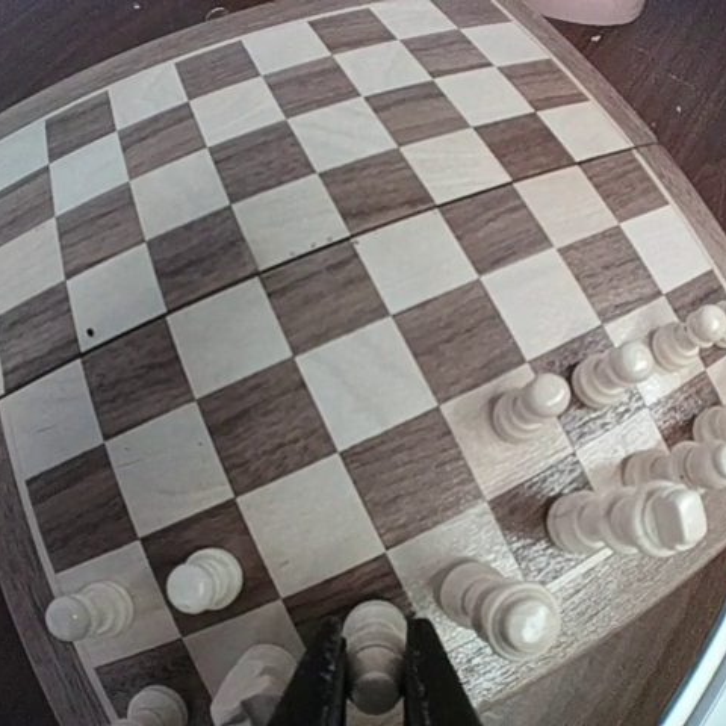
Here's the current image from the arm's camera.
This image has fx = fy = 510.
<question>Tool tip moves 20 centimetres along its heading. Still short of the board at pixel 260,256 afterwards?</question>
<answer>nope</answer>
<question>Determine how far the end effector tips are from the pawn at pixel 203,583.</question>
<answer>approx 39 millimetres</answer>
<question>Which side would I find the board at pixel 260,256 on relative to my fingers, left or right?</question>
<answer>That's left.</answer>
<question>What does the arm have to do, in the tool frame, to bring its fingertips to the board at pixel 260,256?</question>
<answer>The gripper should go 36 millimetres left, 58 millimetres up and 90 millimetres forward.</answer>
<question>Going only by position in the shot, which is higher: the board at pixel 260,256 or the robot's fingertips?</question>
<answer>In the shot, the board at pixel 260,256 appears higher than the robot's fingertips.</answer>
